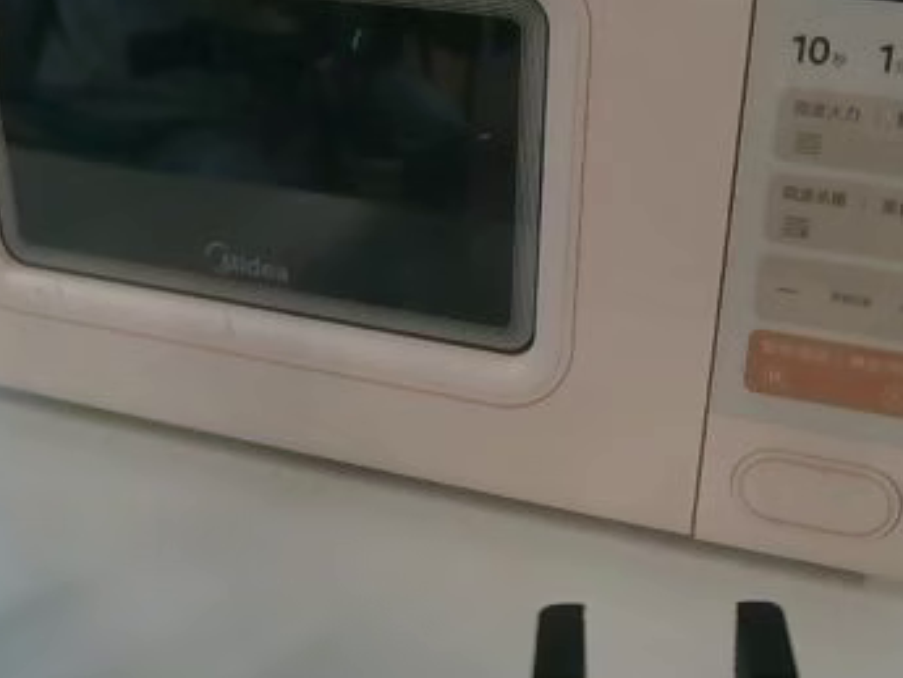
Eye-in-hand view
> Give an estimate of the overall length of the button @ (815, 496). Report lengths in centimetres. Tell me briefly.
The real-world length of the button @ (815, 496) comes to approximately 6 centimeters.
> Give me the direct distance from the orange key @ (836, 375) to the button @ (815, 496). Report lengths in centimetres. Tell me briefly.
Straight-line distance, the orange key @ (836, 375) to the button @ (815, 496): 5 centimeters.
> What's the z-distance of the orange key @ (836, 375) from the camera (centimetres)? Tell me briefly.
The camera is separated from the orange key @ (836, 375) by 33 centimeters.
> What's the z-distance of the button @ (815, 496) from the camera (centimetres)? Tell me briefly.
The camera is separated from the button @ (815, 496) by 35 centimeters.
